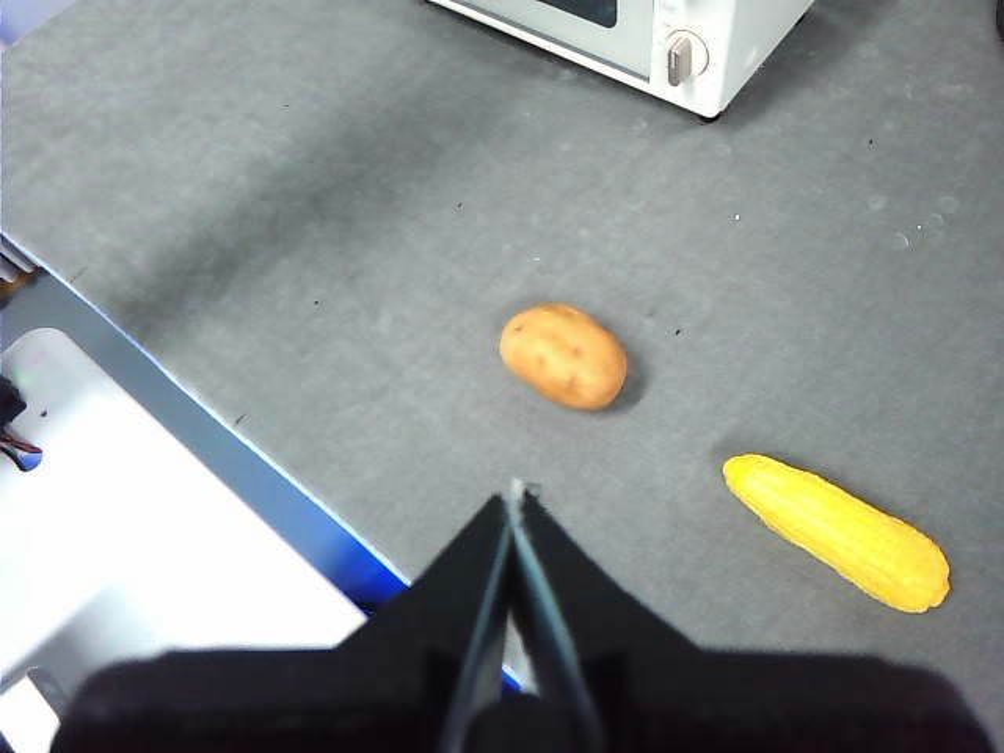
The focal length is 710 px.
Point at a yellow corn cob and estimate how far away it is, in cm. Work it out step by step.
Position in the image: (835, 531)
Opposite edges: (816, 558), (857, 497)
Apparent size = sqrt((857 - 816)^2 + (558 - 497)^2) = 73 px
Actual size ≈ 4.3 cm
Depth = focal length * actual size / apparent size = 710 * 4.3 / 73 = 41.8 cm
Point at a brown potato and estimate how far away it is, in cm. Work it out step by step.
Position in the image: (565, 358)
Opposite edges: (512, 317), (620, 393)
Apparent size = sqrt((620 - 512)^2 + (393 - 317)^2) = 132 px
Actual size ≈ 9.0 cm
Depth = focal length * actual size / apparent size = 710 * 9.0 / 132 = 48.4 cm
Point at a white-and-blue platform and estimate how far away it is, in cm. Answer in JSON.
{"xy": [141, 518], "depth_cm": 48.9}
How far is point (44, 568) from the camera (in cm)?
47.8
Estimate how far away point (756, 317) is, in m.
0.514
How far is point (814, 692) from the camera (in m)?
0.055
